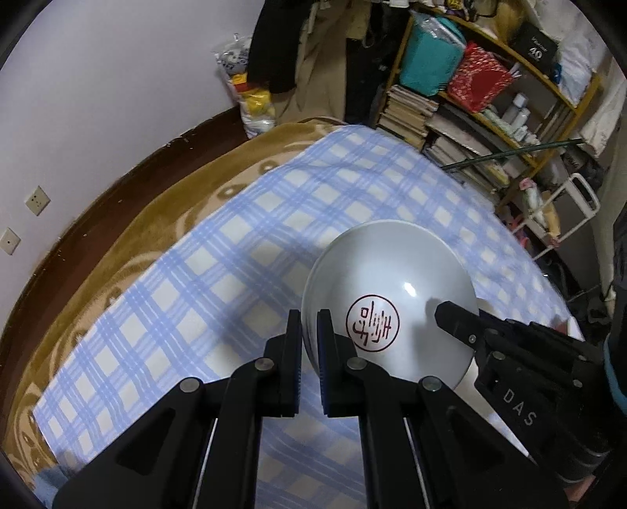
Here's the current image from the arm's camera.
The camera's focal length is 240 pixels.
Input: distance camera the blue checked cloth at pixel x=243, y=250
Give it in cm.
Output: ~26.5 cm.
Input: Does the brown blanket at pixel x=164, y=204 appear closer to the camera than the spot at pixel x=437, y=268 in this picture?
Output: No.
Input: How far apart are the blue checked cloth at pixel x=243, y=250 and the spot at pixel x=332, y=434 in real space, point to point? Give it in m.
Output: ~0.216 m.
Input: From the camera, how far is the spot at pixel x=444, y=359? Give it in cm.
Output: ~13.0 cm.
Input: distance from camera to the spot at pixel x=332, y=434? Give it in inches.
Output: ~7.3 in.
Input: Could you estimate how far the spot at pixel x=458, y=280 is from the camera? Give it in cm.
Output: ~13.8 cm.
